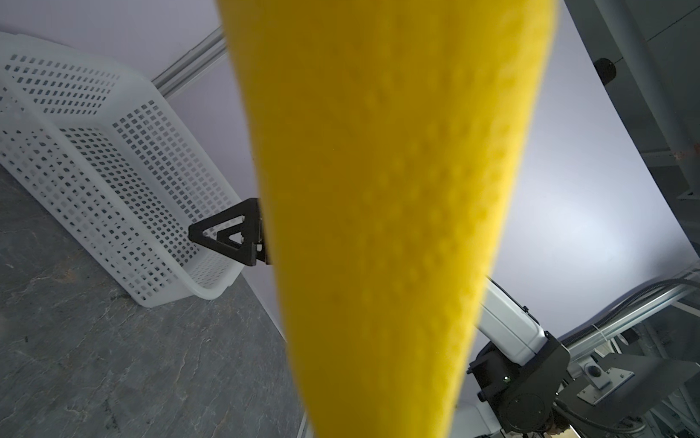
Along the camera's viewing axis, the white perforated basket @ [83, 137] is 18.5 in out.
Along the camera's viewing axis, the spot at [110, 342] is 14.0 in out.
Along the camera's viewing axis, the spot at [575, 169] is 24.9 in out.
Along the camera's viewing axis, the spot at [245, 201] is 12.0 in out.
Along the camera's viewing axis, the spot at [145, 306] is 16.1 in out.
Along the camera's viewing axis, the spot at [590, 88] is 24.0 in out.
